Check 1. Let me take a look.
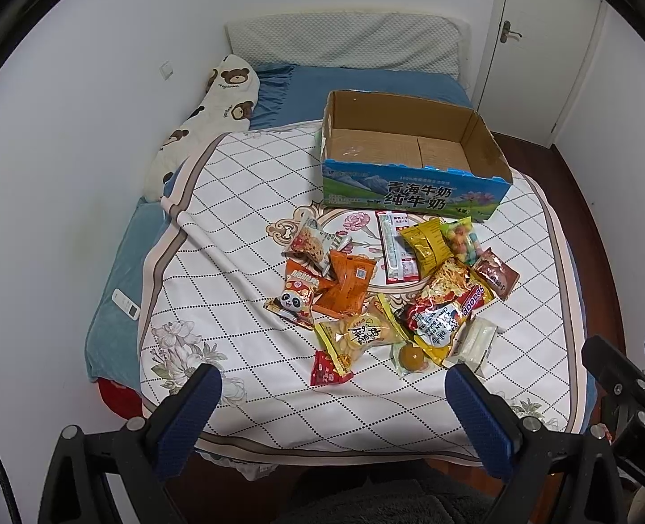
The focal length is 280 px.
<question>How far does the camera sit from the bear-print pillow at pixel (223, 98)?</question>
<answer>~111.2 centimetres</answer>
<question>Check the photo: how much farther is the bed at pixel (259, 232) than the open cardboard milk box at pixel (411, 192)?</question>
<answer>~7.0 centimetres</answer>
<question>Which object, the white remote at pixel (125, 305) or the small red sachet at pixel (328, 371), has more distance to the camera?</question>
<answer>the white remote</answer>
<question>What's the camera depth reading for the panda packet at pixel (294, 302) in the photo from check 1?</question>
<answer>~37.8 centimetres</answer>
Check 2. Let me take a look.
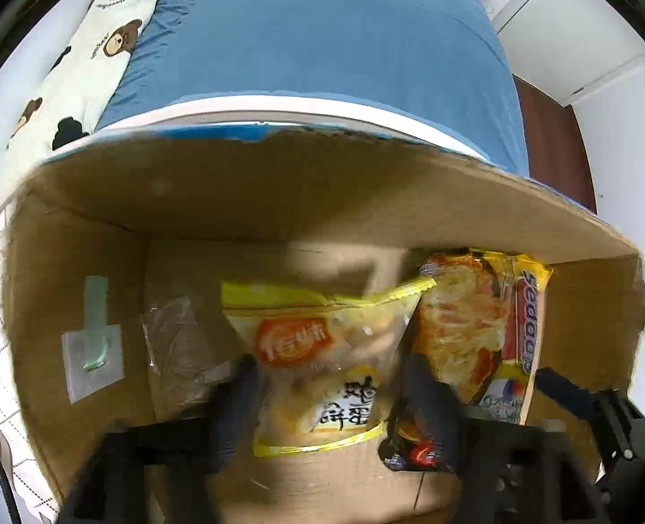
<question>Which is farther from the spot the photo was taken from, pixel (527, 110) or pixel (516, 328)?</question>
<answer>pixel (527, 110)</answer>
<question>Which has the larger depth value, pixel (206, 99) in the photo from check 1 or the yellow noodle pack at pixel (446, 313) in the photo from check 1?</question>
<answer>pixel (206, 99) in the photo from check 1</answer>
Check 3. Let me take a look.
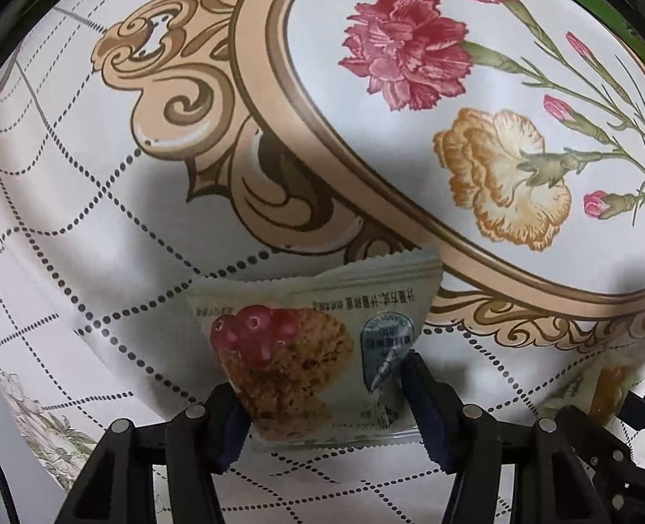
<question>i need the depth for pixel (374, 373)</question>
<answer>~8.0 centimetres</answer>
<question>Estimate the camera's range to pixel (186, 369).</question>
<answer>~9.5 centimetres</answer>
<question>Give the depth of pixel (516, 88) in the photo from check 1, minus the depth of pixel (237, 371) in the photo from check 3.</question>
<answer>117.6 centimetres</answer>
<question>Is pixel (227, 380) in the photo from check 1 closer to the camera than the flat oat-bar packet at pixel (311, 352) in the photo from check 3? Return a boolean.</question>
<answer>false</answer>
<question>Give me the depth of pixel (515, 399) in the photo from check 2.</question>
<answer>~13.1 centimetres</answer>
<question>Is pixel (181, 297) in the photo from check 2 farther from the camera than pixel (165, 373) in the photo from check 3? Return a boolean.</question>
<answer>true</answer>
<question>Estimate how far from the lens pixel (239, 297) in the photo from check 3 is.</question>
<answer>~7.8 centimetres</answer>
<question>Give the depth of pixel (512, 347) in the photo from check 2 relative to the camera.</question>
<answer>~13.5 centimetres</answer>
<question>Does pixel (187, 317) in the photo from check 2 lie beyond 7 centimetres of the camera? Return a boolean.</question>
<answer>true</answer>
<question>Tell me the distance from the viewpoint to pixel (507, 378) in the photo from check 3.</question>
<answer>~9.5 centimetres</answer>
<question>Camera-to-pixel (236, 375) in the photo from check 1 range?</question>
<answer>~36.2 centimetres</answer>
